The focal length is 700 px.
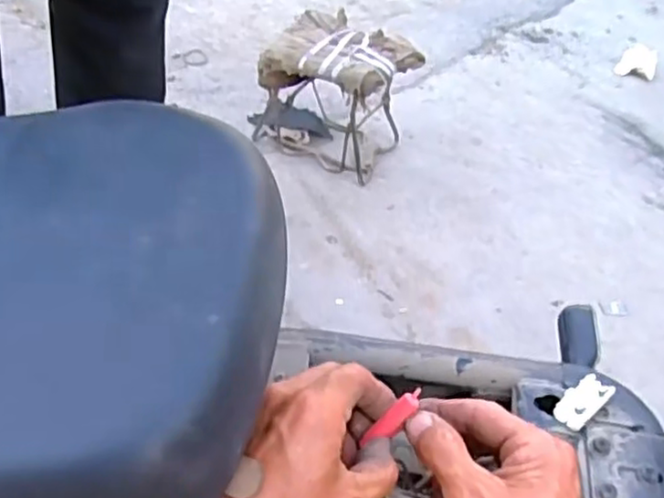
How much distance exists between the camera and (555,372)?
483 millimetres

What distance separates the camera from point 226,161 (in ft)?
1.145

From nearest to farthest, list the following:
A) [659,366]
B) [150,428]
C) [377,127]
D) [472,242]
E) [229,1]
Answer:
[150,428] < [659,366] < [472,242] < [377,127] < [229,1]

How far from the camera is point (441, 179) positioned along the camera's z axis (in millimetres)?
1397

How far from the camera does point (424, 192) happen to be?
137.0 cm

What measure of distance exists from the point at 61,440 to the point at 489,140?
1349 mm

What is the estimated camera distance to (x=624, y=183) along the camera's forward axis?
142.2 cm

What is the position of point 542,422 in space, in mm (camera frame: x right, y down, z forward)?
(138, 114, 455)

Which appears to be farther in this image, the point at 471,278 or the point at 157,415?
the point at 471,278

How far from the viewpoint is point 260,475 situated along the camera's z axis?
1.083ft

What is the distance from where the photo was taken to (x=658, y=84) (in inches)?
66.04

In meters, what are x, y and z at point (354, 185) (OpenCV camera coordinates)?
(0.045, -0.124, 1.374)

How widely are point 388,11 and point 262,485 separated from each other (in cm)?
172.4

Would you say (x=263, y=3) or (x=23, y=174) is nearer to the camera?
(x=23, y=174)

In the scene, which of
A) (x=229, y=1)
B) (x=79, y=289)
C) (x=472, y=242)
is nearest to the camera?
(x=79, y=289)

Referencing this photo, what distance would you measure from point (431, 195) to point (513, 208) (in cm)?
16.2

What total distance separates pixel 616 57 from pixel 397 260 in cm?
93.3

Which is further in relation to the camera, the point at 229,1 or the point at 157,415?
the point at 229,1

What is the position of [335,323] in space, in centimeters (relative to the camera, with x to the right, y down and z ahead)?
(0.6, 12.3, 115.4)

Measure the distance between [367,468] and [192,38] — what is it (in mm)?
1524

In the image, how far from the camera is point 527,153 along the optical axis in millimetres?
1467

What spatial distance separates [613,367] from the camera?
45.32 inches

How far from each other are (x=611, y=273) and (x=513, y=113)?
0.468 meters
